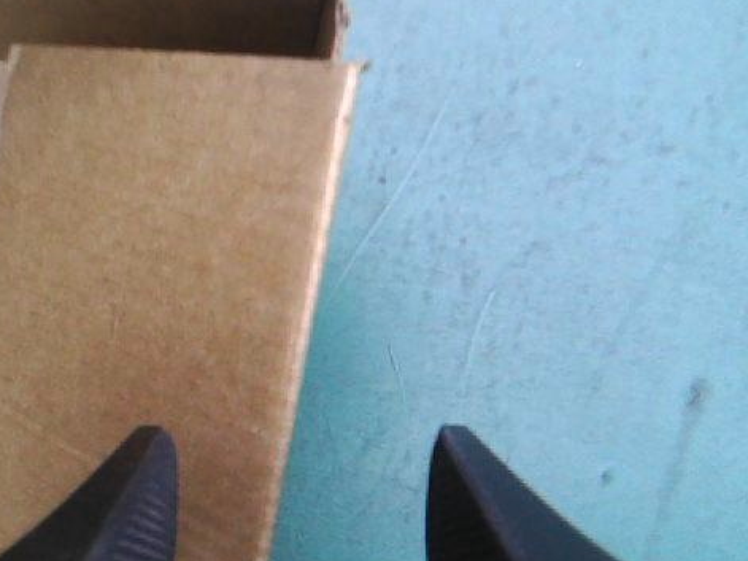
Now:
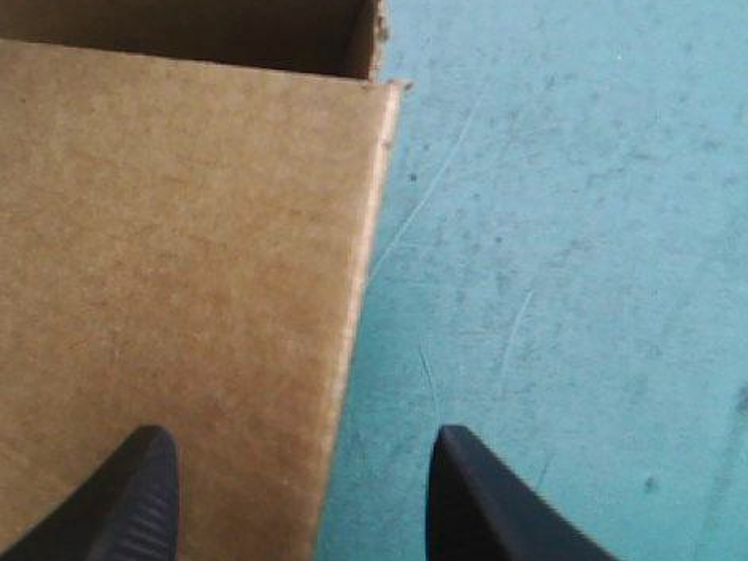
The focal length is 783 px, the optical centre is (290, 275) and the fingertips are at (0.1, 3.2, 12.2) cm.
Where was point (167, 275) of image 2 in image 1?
[159, 249]
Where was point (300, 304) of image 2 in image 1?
[270, 268]
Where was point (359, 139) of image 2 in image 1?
[322, 114]
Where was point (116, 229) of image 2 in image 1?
[117, 211]
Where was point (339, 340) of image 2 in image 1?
[302, 300]
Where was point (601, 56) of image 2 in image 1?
[561, 61]
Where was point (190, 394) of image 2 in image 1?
[176, 356]
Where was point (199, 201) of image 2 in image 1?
[186, 179]
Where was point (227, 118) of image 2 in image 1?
[210, 102]
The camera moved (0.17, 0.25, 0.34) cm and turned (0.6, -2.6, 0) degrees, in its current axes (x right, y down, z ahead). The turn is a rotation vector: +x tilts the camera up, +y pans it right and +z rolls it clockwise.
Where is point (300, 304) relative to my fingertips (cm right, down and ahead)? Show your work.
Same point in image 1: (270, 268)
Lens distortion: too large to triangulate
Estimated depth: about 11.9 cm
Right of the camera = (x - centre x) * depth / focal length = (300 - 290) * 11.9 / 783 = 0.2 cm
Down from the camera = (y - centre y) * depth / focal length = (304 - 275) * 11.9 / 783 = 0.4 cm
Offset = (right, down, depth) - fingertips = (0.2, 0.4, 11.9) - (0.1, 3.2, 12.2) = (0.1, -2.8, -0.3) cm
Would the fingertips close on that exact spot? no
